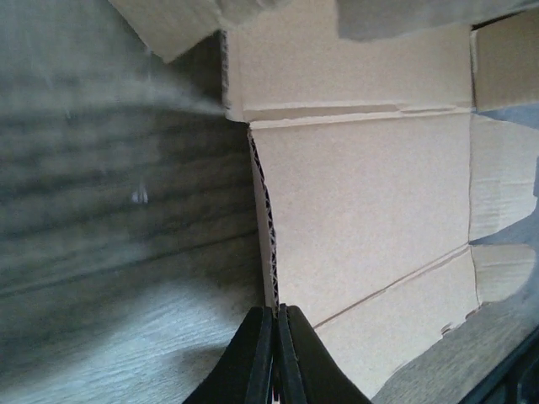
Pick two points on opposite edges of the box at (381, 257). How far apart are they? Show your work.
True size ~ 19.0 cm
Opposite edges: (381, 40), (381, 386)
Size in the image = 386 - 40 = 346 px
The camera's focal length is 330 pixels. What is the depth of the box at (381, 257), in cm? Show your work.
Distance = focal length * true size / size in the image = 330 * 19.0 / 346 = 18.1 cm
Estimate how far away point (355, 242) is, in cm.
16.6
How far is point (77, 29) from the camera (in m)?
0.093
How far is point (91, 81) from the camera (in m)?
0.096
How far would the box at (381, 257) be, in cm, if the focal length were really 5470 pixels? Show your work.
Distance = focal length * true size / size in the image = 5470 * 19.0 / 346 = 300.4 cm
